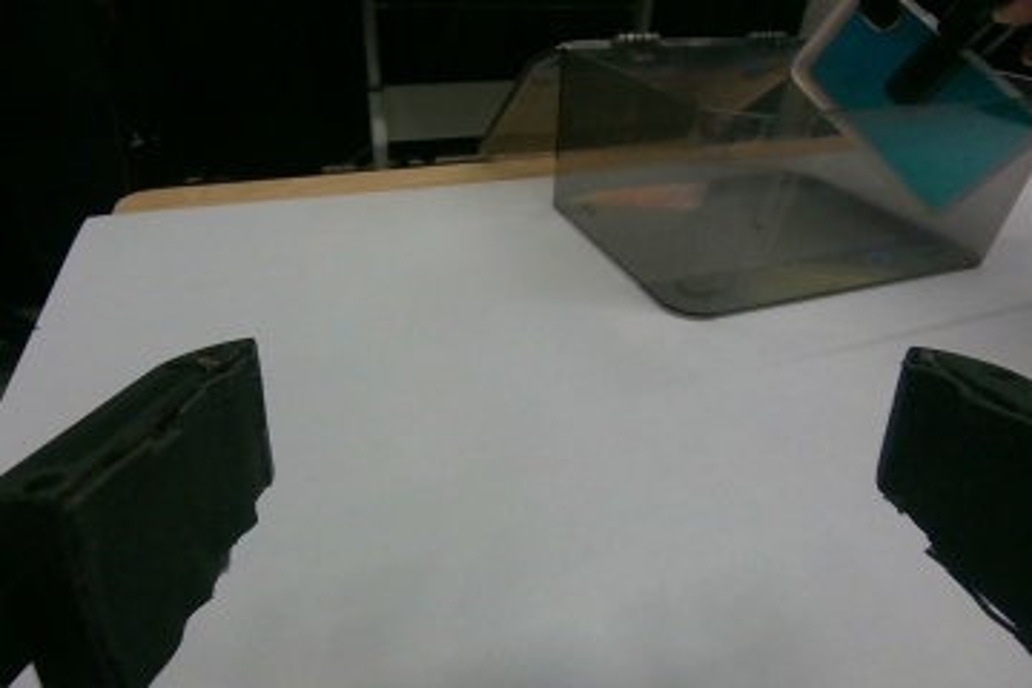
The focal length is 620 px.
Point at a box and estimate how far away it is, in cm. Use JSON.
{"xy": [720, 187], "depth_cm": 26.8}
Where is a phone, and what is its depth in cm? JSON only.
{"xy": [944, 141], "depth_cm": 29.7}
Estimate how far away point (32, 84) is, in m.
1.02
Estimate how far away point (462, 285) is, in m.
0.33
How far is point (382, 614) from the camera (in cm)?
17.4
